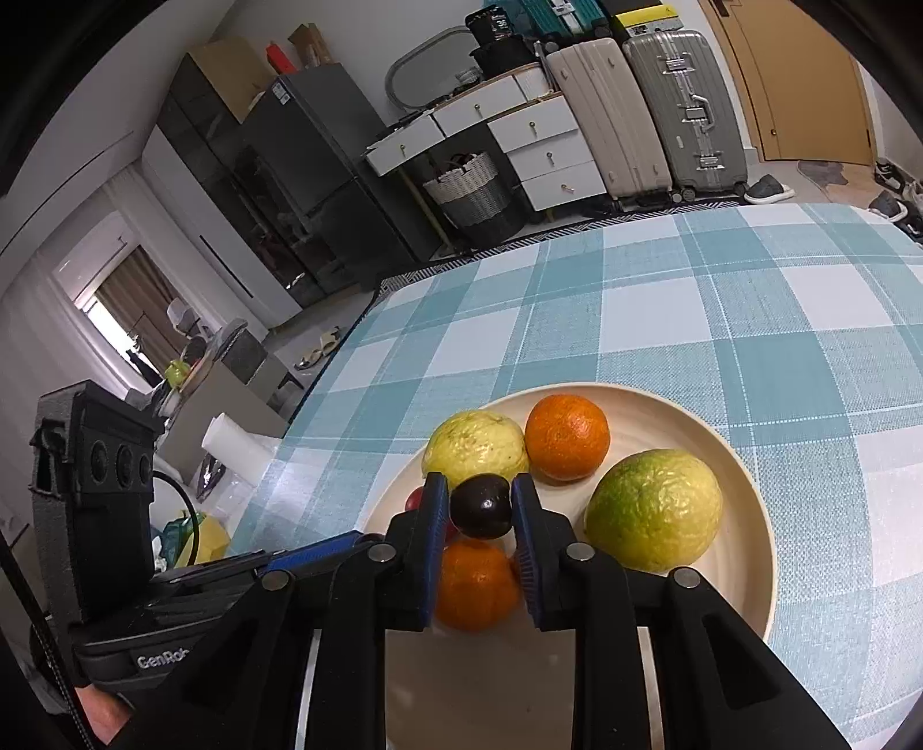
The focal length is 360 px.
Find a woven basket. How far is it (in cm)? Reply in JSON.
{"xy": [471, 191], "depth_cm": 143.1}
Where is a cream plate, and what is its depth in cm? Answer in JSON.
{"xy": [745, 520], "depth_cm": 10.0}
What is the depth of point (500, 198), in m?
1.494
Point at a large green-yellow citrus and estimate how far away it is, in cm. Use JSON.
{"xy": [655, 508], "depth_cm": 10.0}
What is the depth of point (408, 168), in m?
1.594
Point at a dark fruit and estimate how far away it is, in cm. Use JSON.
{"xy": [482, 506], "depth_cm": 11.8}
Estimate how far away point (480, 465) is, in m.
0.156
